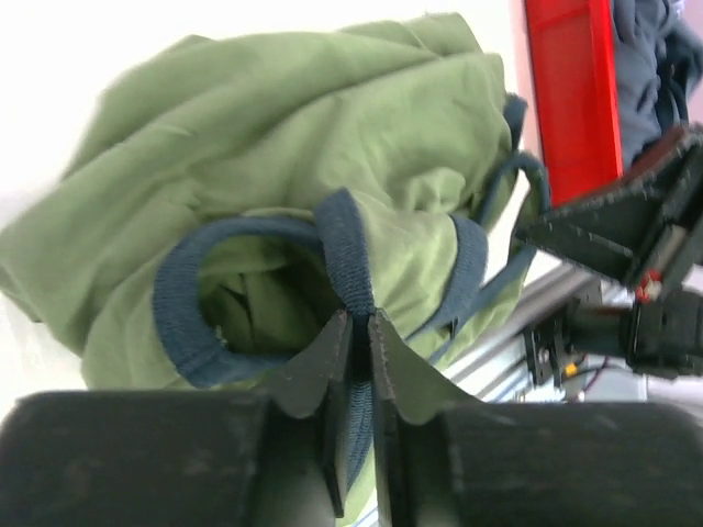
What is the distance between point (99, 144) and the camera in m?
0.167

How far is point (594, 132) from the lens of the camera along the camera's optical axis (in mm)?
409

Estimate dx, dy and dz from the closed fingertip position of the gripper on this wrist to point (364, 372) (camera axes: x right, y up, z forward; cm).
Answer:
(0.1, -1.4, -1.8)

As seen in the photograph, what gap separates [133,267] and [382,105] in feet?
0.470

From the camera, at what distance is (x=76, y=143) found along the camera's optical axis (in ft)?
0.578

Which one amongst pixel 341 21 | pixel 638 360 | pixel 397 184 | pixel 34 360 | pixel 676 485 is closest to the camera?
pixel 676 485

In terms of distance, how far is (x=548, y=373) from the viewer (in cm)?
46.4

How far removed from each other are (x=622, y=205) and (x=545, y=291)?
0.731 feet

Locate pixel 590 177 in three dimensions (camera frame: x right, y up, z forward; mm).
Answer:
(233, 87, 425)

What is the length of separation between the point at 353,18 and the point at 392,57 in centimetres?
5.6

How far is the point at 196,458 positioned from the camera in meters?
0.031

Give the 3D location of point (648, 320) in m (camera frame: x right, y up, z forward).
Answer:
(0.286, -0.055, 0.417)

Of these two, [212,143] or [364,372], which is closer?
[364,372]

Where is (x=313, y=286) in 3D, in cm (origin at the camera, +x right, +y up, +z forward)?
(-1.9, -0.9, 18.8)

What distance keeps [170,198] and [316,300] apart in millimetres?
74

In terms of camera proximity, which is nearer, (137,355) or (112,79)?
(137,355)

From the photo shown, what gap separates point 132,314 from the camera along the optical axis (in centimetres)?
14.8

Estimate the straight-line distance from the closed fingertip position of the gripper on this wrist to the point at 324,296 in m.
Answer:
0.041

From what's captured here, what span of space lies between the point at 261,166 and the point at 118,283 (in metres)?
0.078

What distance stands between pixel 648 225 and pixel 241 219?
244 millimetres

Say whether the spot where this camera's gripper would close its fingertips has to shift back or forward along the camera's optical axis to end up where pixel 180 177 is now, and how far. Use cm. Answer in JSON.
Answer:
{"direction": "forward", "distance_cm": 2.9}

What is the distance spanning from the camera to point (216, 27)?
0.707 ft

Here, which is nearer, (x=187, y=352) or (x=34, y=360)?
(x=187, y=352)

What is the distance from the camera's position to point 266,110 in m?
0.200

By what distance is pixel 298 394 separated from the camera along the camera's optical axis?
3.04 inches

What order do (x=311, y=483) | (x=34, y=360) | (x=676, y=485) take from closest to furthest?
1. (x=676, y=485)
2. (x=311, y=483)
3. (x=34, y=360)

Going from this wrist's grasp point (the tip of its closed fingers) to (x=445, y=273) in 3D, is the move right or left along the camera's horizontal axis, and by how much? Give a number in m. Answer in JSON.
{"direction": "right", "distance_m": 0.033}
